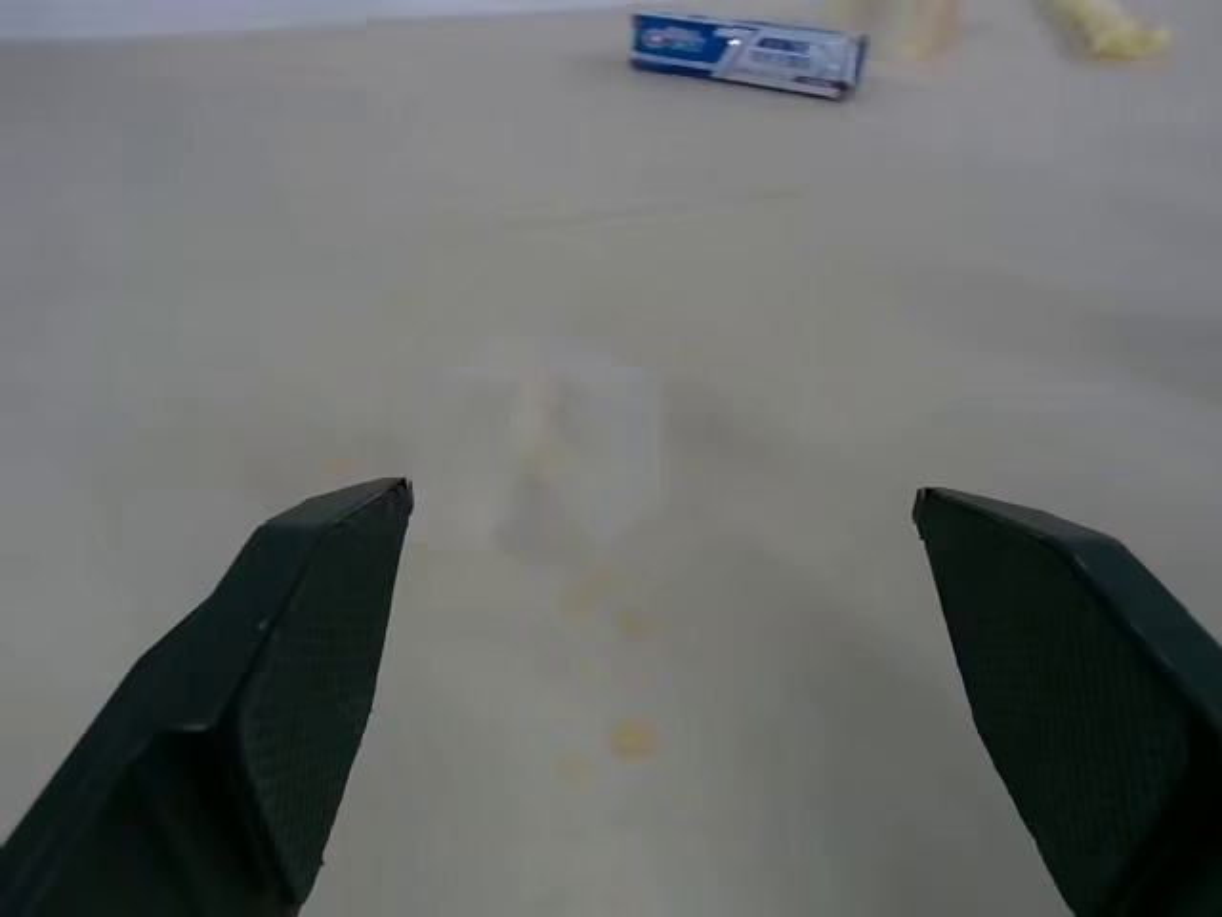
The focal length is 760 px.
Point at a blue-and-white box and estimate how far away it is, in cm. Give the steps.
Pixel: (749, 52)
Endpoints: (632, 34), (862, 69)
Apparent size = √((862 - 632)² + (69 - 34)²) = 233 px
Physical size ≈ 13.3 cm
Distance from the camera = focal length × physical size / apparent size = 760 × 13.3 / 233 = 43.4 cm
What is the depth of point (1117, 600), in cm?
6.6
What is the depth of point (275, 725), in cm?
6.3
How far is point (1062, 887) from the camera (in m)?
0.068
